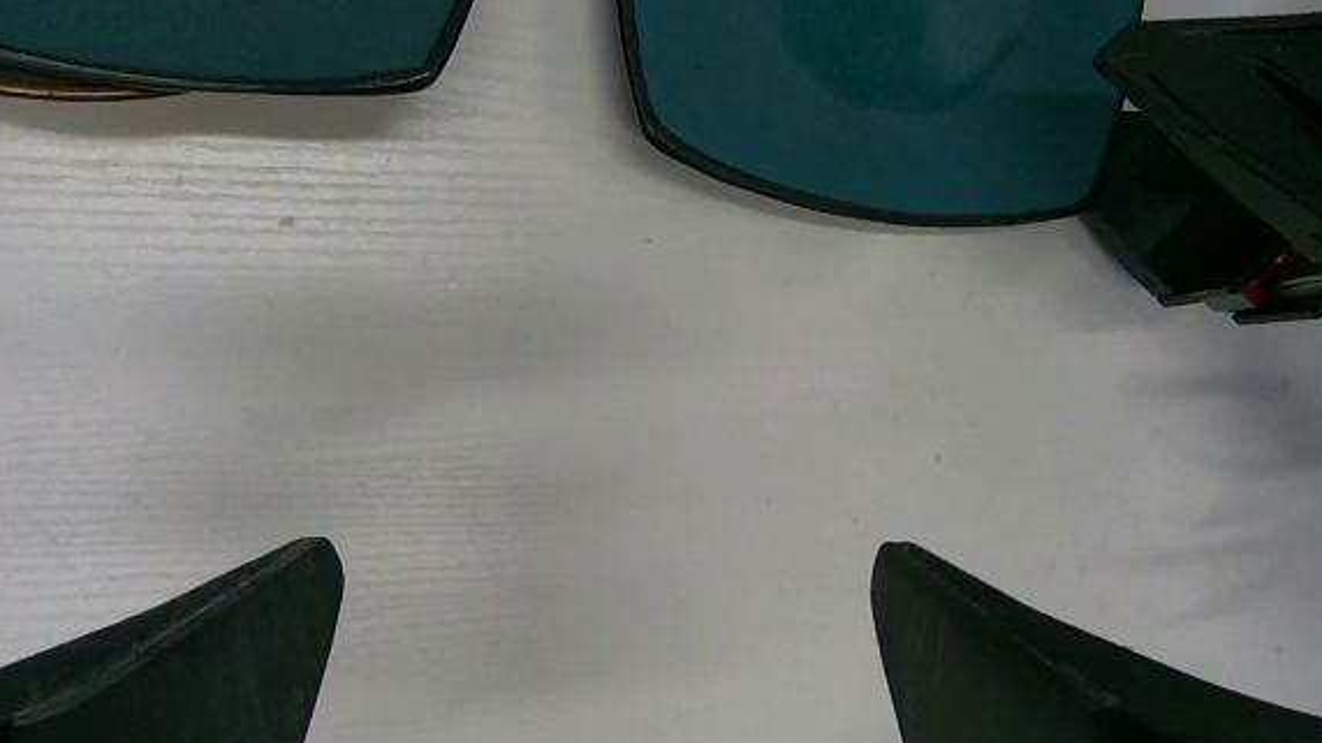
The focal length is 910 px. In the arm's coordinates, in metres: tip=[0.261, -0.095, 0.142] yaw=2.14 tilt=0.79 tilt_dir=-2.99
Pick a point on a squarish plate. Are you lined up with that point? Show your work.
Squarish plate: at (880, 24)
Going straight down, the gripper lands at: (455, 440)
Gap right in the picture ≈ 0.124 m
Gap up in the picture ≈ 0.121 m
Picture right, in the arm's axes = (cos(yaw), sin(yaw)) = (cos(2.14), sin(2.14)) = (-0.539, 0.842)
Picture up, in the arm's axes = (-sin(yaw), cos(yaw)) = (-0.842, -0.539)
Move = gap right · picture right + gap up · picture up = 0.124 · (-0.539, 0.842) + 0.121 · (-0.842, -0.539) = (-0.169, 0.039) m
New position = tip + move = (0.261, -0.095) + (-0.169, 0.039) = (0.092, -0.056) m
Length of the move = √((-0.169)² + 0.039²) = 0.173 m
Lined up (within 0.02 m)? 0.173 ≥ 0.02, so no
